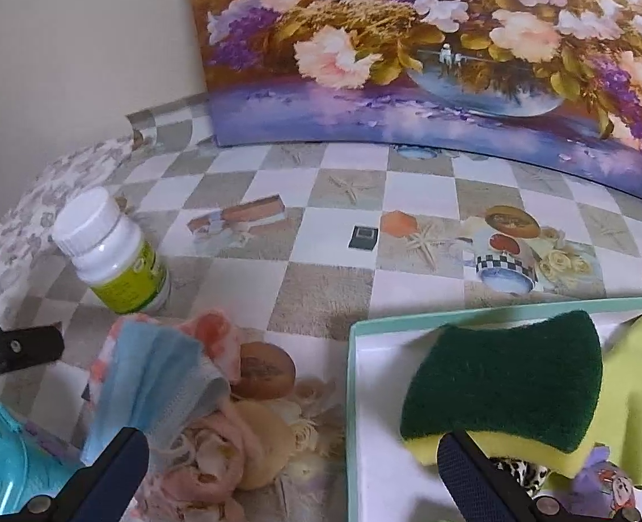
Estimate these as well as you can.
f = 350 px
Q: Compute the norm of the vector from the surface at [169, 278] to the surface at [517, 425]. Tell me briefly.
A: ~26.3 cm
Q: Where along the depth axis is the surface at [310, 375], counting from the camera? Answer in a sentence.
A: The depth is 20.5 cm.
Q: how far away is the surface at [10, 480] from the camera in this shot
Tell me briefly.
A: 9.3 cm from the camera.
Q: what depth is the surface at [32, 197] at
Answer in a sentence.
A: The camera is 47.6 cm from the surface at [32, 197].
Q: Between the surface at [566, 500] and the surface at [505, 514], how far is it? Answer in a sentence.
A: I get 14.0 cm.
Q: Which is farther out, the surface at [505, 514] or the surface at [169, 278]? Answer in a sentence.
A: That's the surface at [169, 278].
